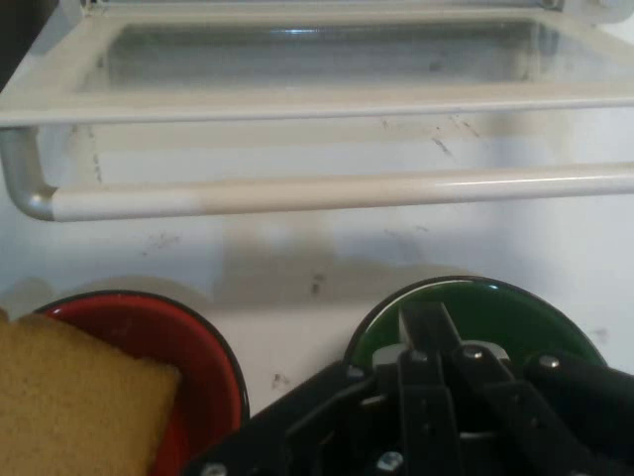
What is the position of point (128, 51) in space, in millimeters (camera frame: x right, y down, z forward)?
(-158, -155, 503)

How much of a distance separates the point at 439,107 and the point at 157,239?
22.6 centimetres

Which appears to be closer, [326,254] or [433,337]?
[433,337]

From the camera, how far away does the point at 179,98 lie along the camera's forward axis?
30.7 centimetres

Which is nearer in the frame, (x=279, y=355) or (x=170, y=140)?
(x=279, y=355)

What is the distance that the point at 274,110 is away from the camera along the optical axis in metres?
0.293

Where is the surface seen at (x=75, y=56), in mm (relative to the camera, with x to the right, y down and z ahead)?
(-153, -115, 382)

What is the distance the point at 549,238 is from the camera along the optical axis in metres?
0.445

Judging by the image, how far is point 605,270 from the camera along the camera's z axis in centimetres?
43.2

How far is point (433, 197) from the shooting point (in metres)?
0.319

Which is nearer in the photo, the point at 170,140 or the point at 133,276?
the point at 133,276

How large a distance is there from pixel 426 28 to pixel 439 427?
0.495 meters

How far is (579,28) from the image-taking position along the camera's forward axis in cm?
48.9

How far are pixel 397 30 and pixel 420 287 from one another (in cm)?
28.2

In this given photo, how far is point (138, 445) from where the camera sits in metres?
0.312

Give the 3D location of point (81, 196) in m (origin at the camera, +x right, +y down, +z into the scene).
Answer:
(-0.118, -0.020, 0.302)

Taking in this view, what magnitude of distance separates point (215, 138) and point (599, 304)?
1.021 ft

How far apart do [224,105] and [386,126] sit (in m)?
0.228

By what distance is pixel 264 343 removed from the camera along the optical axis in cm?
39.1

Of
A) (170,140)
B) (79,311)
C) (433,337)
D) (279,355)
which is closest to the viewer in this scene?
(433,337)

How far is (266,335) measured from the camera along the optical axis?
15.52 inches

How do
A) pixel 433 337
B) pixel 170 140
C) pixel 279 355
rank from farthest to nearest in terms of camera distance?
pixel 170 140
pixel 279 355
pixel 433 337

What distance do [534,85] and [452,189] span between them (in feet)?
0.238
